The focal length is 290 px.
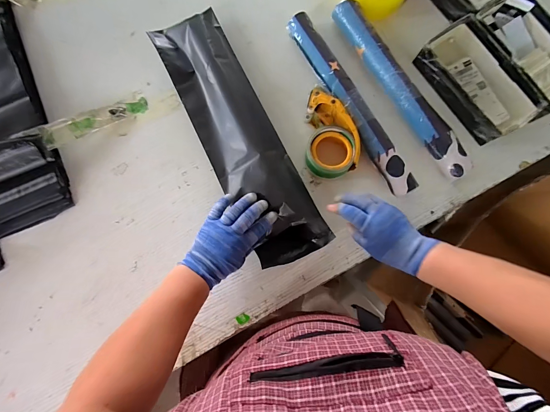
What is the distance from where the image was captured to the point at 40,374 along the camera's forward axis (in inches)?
19.45

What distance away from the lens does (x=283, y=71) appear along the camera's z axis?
1.847 ft

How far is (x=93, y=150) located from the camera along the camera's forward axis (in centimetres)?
53.4

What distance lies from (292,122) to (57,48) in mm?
452

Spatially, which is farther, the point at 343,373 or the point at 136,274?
the point at 136,274

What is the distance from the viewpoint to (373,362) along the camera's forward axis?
0.786ft

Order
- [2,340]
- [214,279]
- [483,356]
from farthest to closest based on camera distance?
[483,356], [2,340], [214,279]

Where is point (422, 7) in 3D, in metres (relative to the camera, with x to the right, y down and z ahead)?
(0.281, -0.379, 0.569)

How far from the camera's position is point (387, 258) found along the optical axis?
44.2 cm

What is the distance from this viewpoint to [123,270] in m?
0.520

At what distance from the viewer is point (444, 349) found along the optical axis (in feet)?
0.875

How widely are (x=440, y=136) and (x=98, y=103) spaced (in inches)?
24.39

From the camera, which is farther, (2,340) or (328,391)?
(2,340)

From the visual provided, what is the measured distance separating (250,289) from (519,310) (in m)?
0.373

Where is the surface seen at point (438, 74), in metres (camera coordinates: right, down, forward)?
(0.289, -0.234, 0.527)

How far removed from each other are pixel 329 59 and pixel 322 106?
8.0 cm

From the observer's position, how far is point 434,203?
53.8cm

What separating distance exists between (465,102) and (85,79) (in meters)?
0.684

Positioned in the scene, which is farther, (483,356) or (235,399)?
(483,356)

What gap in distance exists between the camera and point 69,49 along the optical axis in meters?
0.537

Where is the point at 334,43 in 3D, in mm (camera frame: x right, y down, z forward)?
(112, -311, 565)

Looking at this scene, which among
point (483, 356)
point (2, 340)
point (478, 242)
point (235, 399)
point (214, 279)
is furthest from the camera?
point (478, 242)

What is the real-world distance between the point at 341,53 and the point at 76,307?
0.676 m
